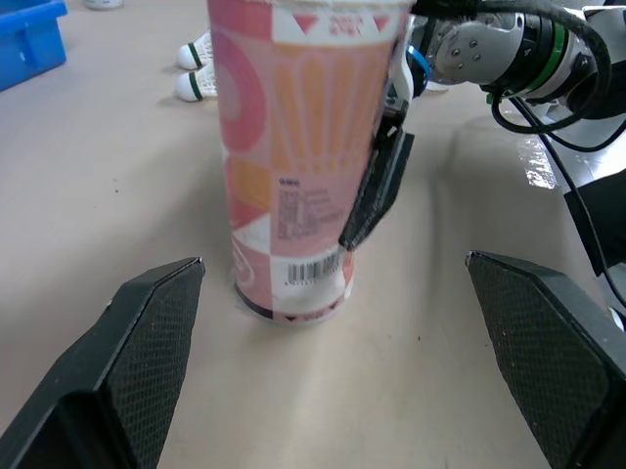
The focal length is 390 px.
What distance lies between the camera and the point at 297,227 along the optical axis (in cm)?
15.5

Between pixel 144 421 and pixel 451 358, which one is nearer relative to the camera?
pixel 144 421

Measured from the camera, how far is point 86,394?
0.055 m

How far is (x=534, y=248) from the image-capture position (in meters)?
0.254

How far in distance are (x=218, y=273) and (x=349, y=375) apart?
0.303 feet

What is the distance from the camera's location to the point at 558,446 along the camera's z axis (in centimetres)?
6.7

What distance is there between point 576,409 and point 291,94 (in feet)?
0.341

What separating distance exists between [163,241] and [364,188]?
13.0 cm

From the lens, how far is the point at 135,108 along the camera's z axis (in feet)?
1.176

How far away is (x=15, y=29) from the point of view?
0.332m

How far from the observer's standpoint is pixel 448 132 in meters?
0.367

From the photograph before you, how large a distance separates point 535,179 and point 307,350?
9.93 inches

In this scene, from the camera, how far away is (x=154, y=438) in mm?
68

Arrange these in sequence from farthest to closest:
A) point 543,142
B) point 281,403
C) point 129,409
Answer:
point 543,142 → point 281,403 → point 129,409

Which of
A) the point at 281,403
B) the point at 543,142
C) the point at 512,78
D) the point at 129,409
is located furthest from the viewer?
the point at 543,142

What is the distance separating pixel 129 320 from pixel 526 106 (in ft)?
1.240

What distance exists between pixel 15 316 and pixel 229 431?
0.414 feet

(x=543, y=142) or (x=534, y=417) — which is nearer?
(x=534, y=417)

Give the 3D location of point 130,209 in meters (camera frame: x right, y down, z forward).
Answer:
(-0.122, -0.017, 0.253)

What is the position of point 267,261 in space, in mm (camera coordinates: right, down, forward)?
(-20, 12, 169)

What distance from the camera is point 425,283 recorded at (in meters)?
0.224

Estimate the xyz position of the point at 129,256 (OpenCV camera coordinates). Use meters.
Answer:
(-0.108, 0.013, 0.223)

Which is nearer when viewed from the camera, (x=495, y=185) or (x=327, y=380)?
(x=327, y=380)
